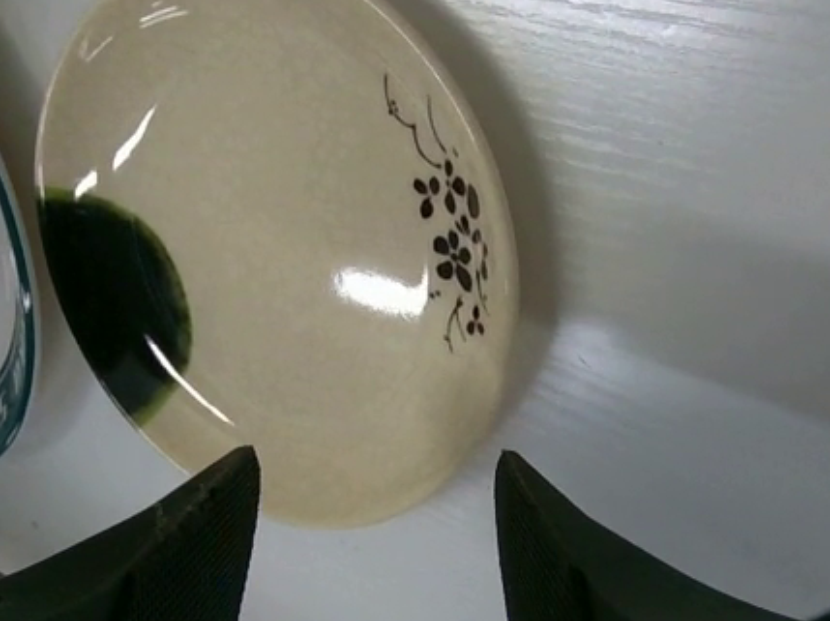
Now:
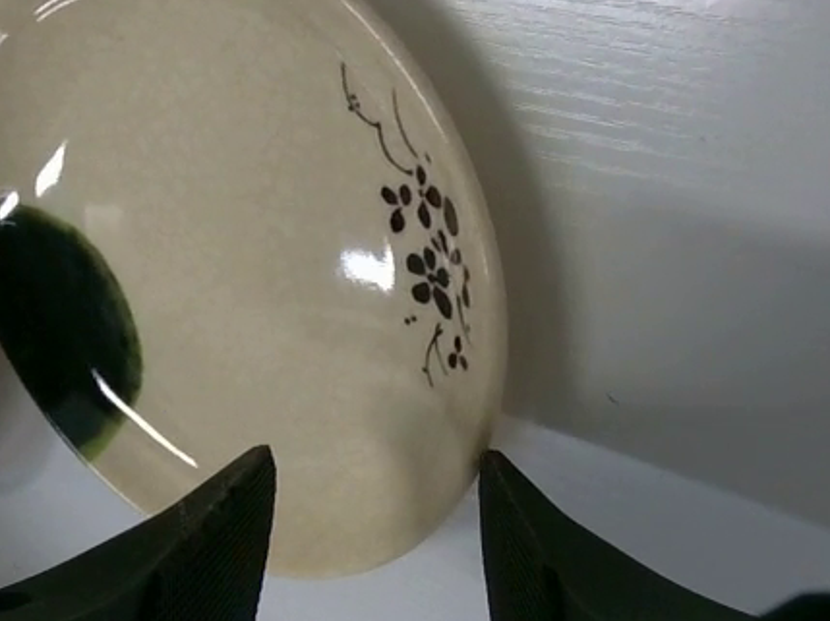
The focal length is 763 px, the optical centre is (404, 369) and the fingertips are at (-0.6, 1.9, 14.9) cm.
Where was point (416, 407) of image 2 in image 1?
[436, 372]
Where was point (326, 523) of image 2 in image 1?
[346, 478]
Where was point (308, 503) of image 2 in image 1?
[332, 461]
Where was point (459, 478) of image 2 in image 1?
[474, 433]
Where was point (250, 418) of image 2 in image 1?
[287, 386]
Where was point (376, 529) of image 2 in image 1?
[393, 482]
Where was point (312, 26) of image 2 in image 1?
[361, 43]
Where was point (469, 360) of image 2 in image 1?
[485, 326]
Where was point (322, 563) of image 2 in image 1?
[340, 515]
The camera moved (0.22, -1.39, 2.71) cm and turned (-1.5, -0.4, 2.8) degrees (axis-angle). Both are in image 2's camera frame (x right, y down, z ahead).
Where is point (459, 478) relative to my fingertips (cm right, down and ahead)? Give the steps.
Same point in image 1: (474, 433)
Lens distortion: small
With the camera's turn undone = (474, 433) rotated by (1.5, 0.4, -2.8) degrees = (482, 409)
Shift in y = 409 − 478 = -69 px
Pixels from centre = 409 − 369 = 40 px
Depth = (focal length × move down − pixels from centre × move ahead) ÷ shift = (763 × (-1.39) − 40 × 2.71) ÷ (-69) = (-1060.57 − 108.4) ÷ (-69) = -1168.97 ÷ (-69) = 16.9 cm
Right of the camera = (x − centre x) × depth ÷ focal length = (459 − 404) × 16.9 ÷ 763 = 1.2 cm
Down from the camera = (y − centre y) × depth ÷ focal length = (478 − 369) × 16.9 ÷ 763 = 2.4 cm
Offset = (right, down, depth) − fingertips = (1.2, 2.4, 16.9) − (-0.6, 1.9, 14.9) = (1.8, 0.5, 2.0) cm
Would the fingertips close on that exact spot? no
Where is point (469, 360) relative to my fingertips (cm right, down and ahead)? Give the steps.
Same point in image 1: (485, 326)
Lens distortion: small
With the camera's turn undone = (485, 326) rotated by (1.5, 0.4, -2.8) degrees = (488, 302)
Shift in y = 302 − 360 = -58 px
Pixels from centre = 302 − 369 = -67 px
Depth = (focal length × move down − pixels from centre × move ahead) ÷ shift = (763 × (-1.39) − (-67) × 2.71) ÷ (-58) = (-1060.57 − (-181.57)) ÷ (-58) = -879 ÷ (-58) = 15.2 cm
Right of the camera = (x − centre x) × depth ÷ focal length = (469 − 404) × 15.2 ÷ 763 = 1.3 cm
Down from the camera = (y − centre y) × depth ÷ focal length = (360 − 369) × 15.2 ÷ 763 = -0.2 cm
Offset = (right, down, depth) − fingertips = (1.3, -0.2, 15.2) − (-0.6, 1.9, 14.9) = (1.9, -2.1, 0.3) cm
Would the fingertips close on that exact spot? no
